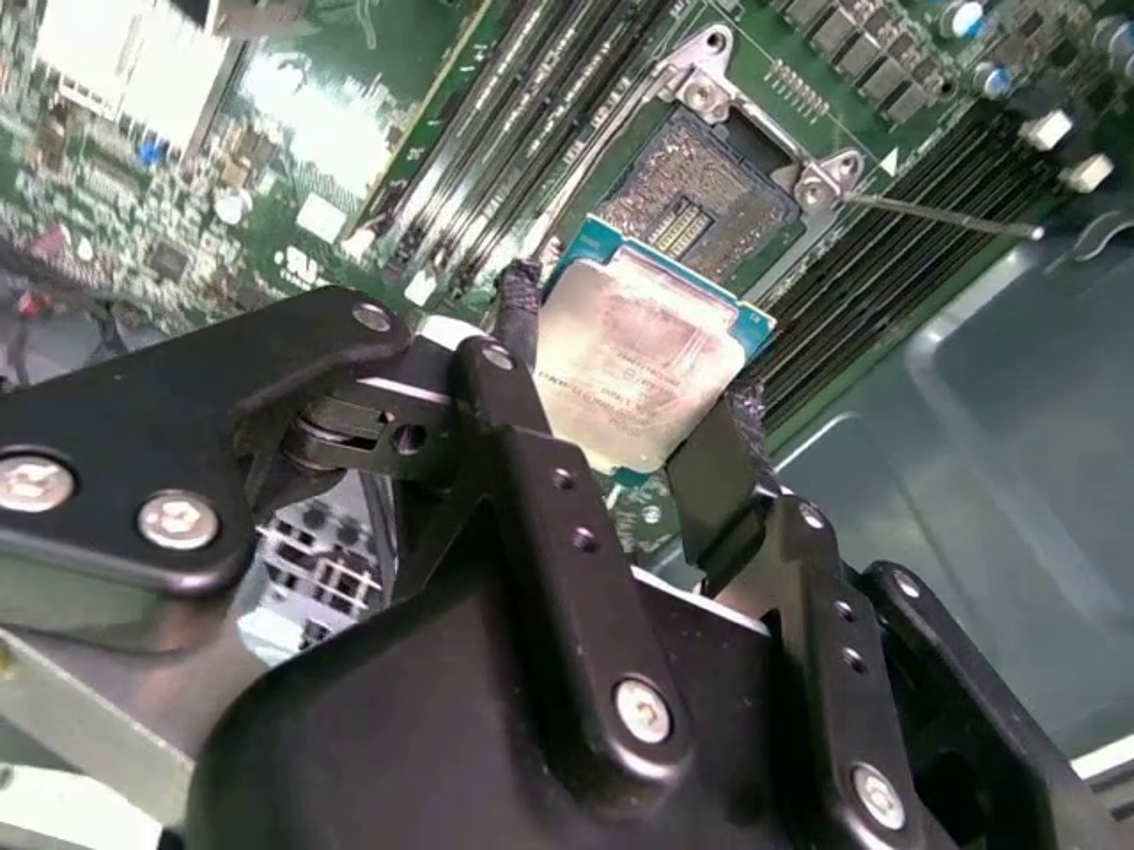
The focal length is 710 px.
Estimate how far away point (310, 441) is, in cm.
9.8
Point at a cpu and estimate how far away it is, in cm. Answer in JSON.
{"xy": [647, 363], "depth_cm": 14.3}
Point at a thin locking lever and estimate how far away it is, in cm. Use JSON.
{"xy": [939, 216], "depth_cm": 22.1}
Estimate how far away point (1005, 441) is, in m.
0.197
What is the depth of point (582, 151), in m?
0.213
